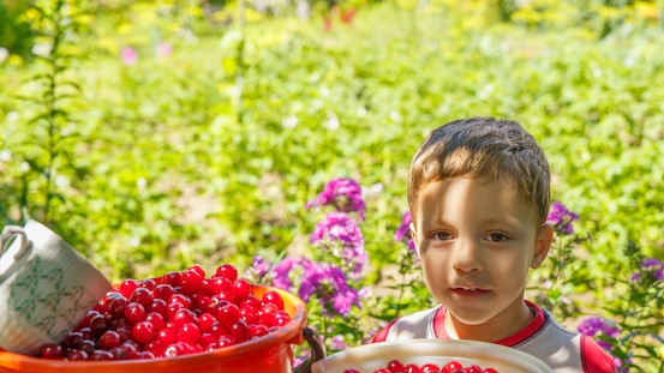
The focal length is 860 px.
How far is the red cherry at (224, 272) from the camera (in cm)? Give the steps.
Edges: (215, 270), (237, 277)
Real size ≈ 4.5 cm
Size in pixels = √((237 − 215)² + (277 − 270)²) = 23 px
Depth = focal length × real size ÷ size in pixels = 860 × 4.5 ÷ 23 = 168.3 cm
